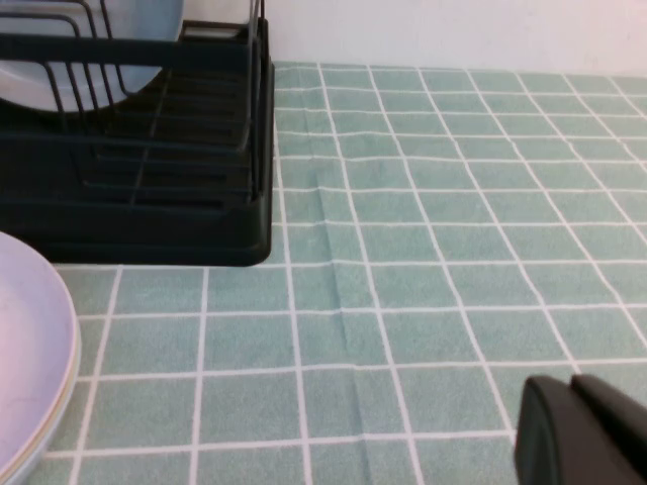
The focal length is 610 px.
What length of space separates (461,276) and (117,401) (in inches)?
8.34

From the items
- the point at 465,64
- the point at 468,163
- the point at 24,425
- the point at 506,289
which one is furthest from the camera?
the point at 465,64

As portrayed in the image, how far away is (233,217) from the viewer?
349mm

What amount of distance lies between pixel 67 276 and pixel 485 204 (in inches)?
11.17

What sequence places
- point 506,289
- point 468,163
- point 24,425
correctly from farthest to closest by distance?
1. point 468,163
2. point 506,289
3. point 24,425

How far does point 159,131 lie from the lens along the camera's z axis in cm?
47.7

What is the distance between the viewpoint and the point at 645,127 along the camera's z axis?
0.553m

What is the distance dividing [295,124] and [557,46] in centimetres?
29.5

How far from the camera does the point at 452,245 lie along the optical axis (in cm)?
40.3

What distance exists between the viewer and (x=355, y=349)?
1.082 ft

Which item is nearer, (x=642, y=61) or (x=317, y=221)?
(x=317, y=221)

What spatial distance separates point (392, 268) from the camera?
1.249 ft

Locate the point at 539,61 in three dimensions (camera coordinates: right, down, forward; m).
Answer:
(0.227, -0.191, 0.624)

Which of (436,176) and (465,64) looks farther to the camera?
(465,64)

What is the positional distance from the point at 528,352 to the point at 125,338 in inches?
8.57

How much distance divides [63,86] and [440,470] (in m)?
0.371

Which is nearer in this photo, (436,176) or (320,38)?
(436,176)

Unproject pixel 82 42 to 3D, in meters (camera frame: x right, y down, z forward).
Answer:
(-0.108, -0.096, 0.287)

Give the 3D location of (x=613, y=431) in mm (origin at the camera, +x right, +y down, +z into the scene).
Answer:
(44, 27, 91)

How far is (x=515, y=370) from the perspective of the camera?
0.328m

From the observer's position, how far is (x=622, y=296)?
0.378 m

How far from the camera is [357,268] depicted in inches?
14.88

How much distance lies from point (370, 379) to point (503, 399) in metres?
0.068
